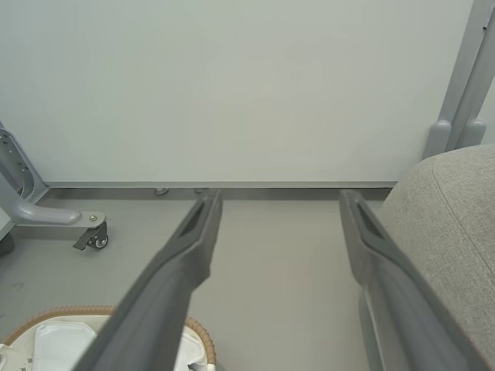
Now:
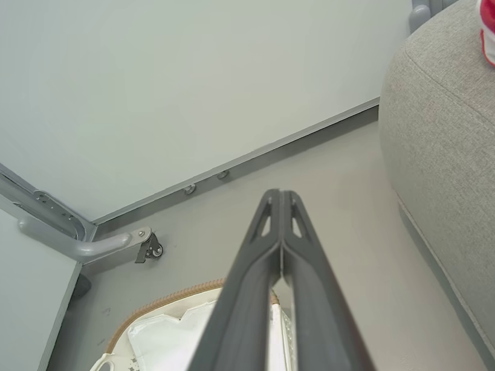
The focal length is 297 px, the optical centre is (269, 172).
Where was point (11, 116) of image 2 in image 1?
[14, 48]
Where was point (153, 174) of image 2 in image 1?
[131, 163]
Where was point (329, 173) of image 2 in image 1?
[304, 233]
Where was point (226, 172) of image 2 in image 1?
[205, 189]
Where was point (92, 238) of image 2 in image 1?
[37, 200]
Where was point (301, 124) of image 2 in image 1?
[296, 176]
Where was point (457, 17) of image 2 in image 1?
[490, 164]
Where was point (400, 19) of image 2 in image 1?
[422, 125]
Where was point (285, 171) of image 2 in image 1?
[262, 213]
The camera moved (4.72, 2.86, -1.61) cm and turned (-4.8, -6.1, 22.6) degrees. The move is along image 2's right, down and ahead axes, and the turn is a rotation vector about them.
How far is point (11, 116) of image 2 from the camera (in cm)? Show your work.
In image 1: (14, 48)
Lens distortion: too large to triangulate
Depth by eye ≈ 59.9 cm
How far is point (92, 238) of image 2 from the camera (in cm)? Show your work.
In image 1: (37, 200)
Lens distortion: too large to triangulate
Depth by eye ≈ 83.5 cm
